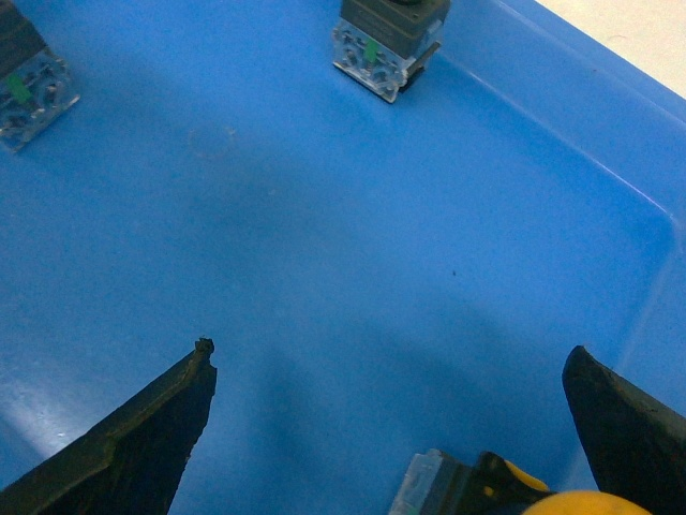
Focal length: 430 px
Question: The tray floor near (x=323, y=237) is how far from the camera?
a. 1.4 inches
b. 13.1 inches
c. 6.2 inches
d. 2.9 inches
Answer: c.

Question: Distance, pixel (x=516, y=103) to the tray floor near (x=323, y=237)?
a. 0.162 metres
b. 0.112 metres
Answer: b.

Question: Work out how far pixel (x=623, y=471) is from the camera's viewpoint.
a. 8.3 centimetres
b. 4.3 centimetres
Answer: a.

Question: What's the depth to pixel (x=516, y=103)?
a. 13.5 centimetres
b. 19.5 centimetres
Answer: b.

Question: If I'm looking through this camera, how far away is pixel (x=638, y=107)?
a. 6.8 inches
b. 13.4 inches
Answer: a.

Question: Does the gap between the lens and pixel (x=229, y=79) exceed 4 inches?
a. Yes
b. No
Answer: a.

